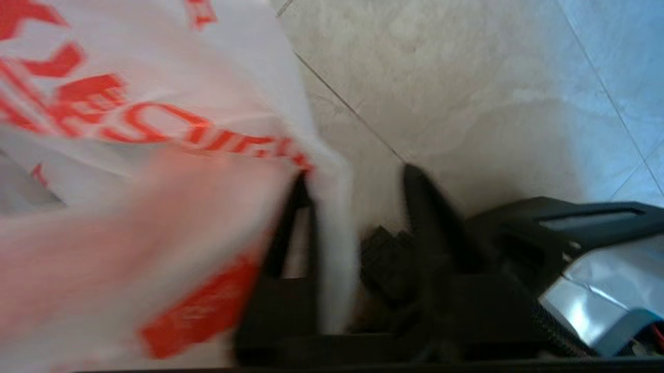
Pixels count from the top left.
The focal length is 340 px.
**Distance from the point at (132, 53) to the point at (333, 102), in mm? Number only.**
283

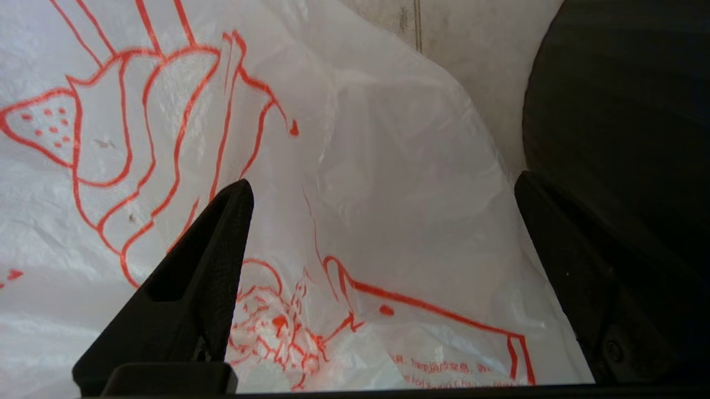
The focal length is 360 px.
**Distance from the point at (51, 20) to the point at (412, 20), in mm? Number only.**
188

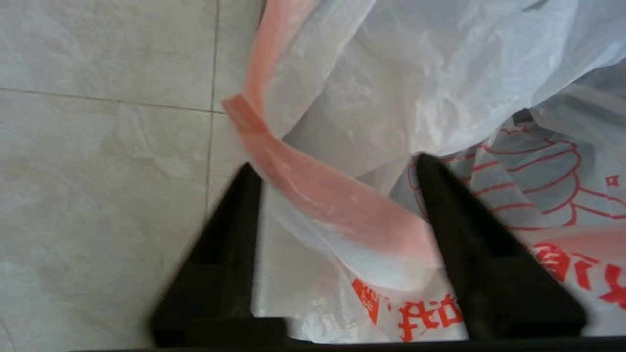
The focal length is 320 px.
**Distance from the point at (59, 29) to the point at (136, 324), in mm? Number only.**
503

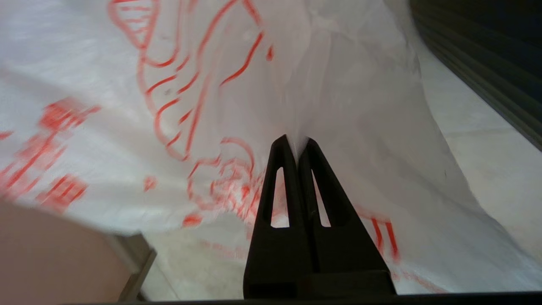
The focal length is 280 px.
**Distance from the point at (178, 278) to the point at (41, 269), in mm? Number only.**
230

